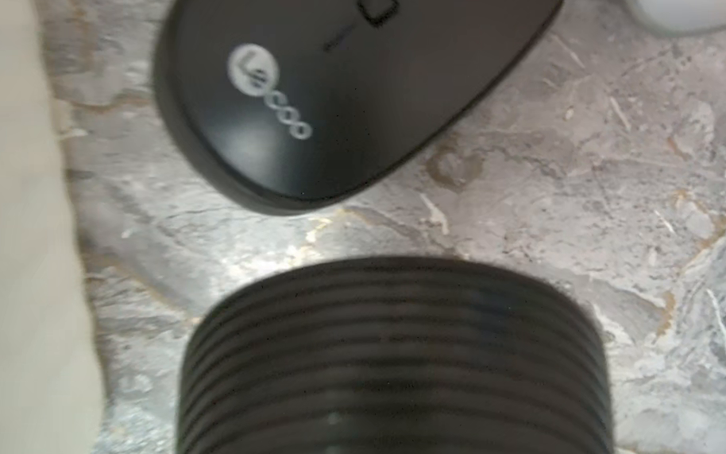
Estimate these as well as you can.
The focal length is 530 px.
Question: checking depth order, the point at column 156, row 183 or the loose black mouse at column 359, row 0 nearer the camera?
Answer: the loose black mouse at column 359, row 0

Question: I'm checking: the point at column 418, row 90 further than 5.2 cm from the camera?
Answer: yep

